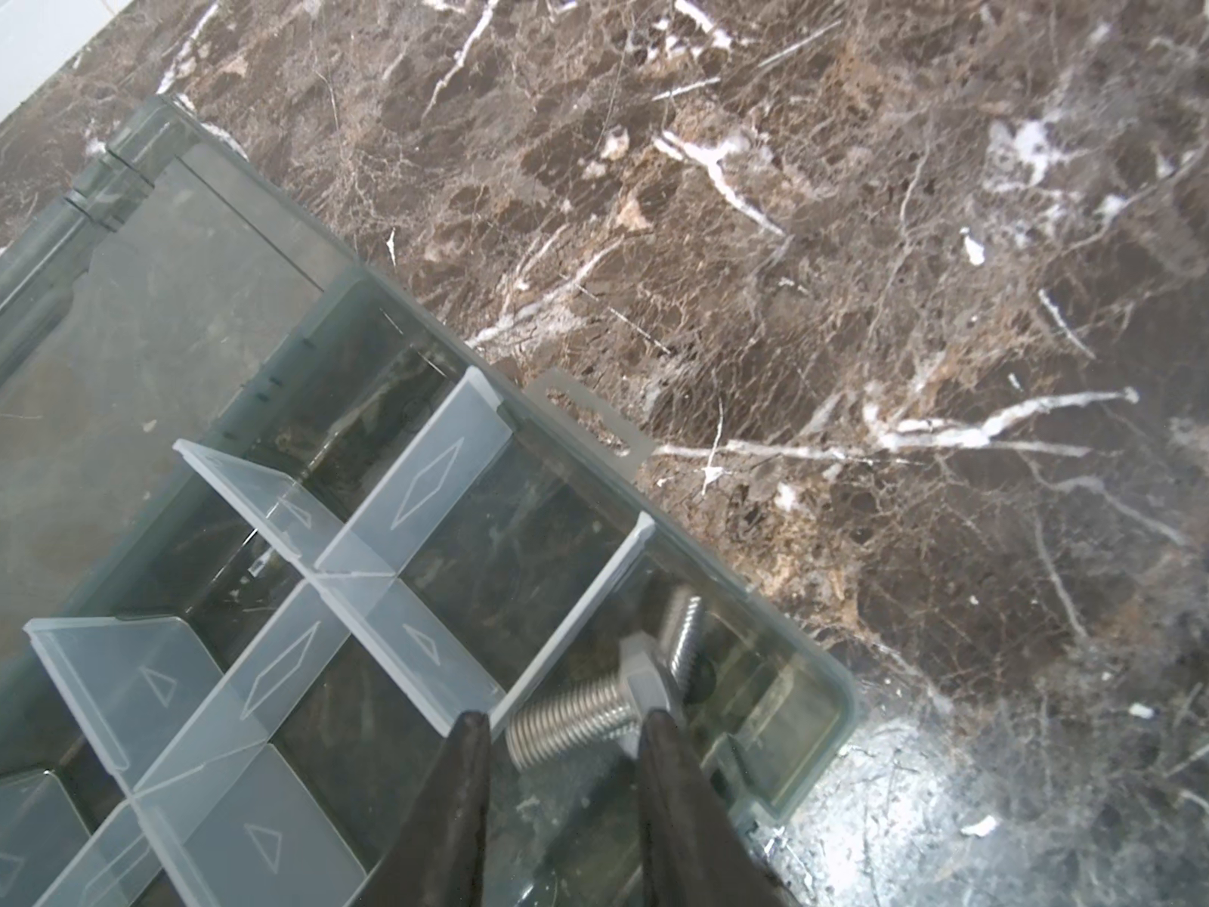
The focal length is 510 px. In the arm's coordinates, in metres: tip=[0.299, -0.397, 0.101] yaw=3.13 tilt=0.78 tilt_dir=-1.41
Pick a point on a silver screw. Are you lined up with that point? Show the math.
Silver screw: at (570, 719)
Where the gripper would land if it went straight down: (596, 696)
Error right in the image ≈ -0.009 m
Error up in the image ≈ -0.007 m
Image right, in the arm's axes = (cos(yaw), sin(yaw)) = (cos(3.13), sin(3.13)) = (-1.000, 0.012)
Image up, in the arm's axes = (-sin(yaw), cos(yaw)) = (-0.012, -1.000)
Move = error right · image right + error up · image up = -0.009 · (-1.000, 0.012) + (-0.007) · (-0.012, -1.000) = (0.009, 0.007) m
Target = tip + move = (0.299, -0.397) + (0.009, 0.007) = (0.308, -0.390) m
Length of the move = √(0.009² + 0.007²) = 0.011 m
Lined up (within 0.02 m)? 0.011 < 0.02, so yes
